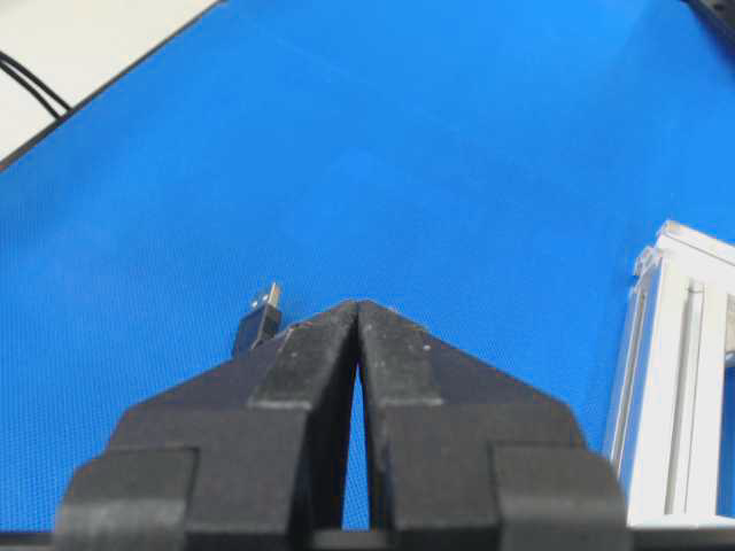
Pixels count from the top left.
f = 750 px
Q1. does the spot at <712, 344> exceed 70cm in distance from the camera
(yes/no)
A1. No

